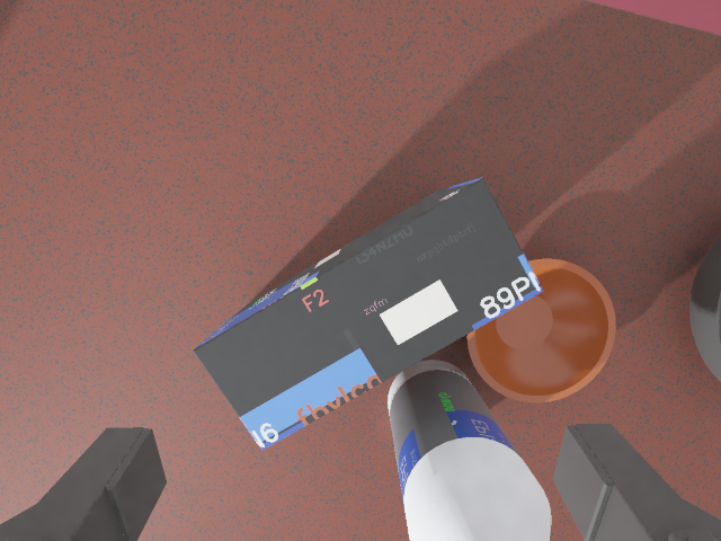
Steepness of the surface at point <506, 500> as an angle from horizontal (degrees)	60°
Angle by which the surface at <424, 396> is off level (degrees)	90°
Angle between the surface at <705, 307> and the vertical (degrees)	5°
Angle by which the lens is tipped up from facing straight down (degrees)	9°
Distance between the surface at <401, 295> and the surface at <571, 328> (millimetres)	160 millimeters
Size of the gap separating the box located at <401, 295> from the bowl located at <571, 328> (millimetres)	5 millimeters
